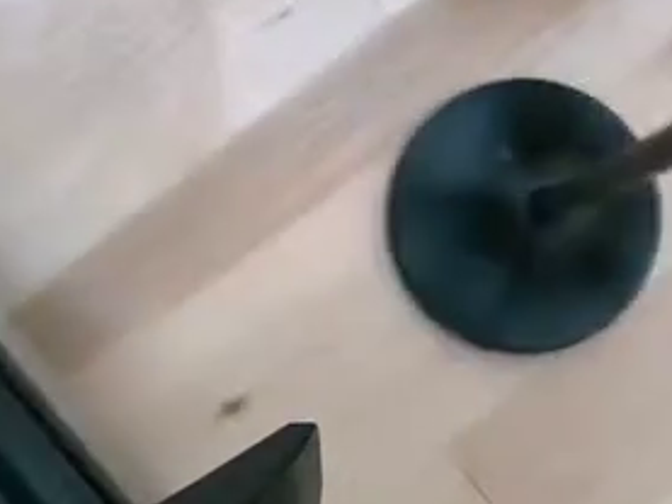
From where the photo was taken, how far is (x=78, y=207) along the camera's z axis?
0.674 ft

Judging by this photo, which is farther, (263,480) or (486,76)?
(486,76)

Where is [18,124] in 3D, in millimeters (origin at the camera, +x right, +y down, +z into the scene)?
(-77, -31, 207)

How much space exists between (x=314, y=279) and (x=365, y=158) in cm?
3.3

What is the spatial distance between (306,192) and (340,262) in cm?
2.0

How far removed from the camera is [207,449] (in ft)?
0.663

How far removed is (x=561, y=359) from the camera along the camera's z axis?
0.199 metres

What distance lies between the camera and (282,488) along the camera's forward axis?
87 millimetres

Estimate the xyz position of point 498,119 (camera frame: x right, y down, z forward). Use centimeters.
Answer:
(4.1, -3.3, 19.6)

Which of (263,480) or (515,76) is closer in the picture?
(263,480)

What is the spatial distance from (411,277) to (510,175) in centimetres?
3.6

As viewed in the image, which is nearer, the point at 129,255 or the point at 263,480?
the point at 263,480

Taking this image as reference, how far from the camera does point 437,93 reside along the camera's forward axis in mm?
203

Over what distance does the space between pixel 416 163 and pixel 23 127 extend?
0.097 m

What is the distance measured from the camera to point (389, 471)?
7.87 inches

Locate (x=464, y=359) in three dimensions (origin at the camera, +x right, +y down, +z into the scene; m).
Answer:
(0.033, 0.028, 0.200)

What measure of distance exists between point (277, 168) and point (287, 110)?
0.015 metres

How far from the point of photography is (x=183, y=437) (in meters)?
0.202

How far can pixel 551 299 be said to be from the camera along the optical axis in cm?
19.4

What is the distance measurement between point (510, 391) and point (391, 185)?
61mm

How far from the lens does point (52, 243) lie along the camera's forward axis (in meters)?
0.205
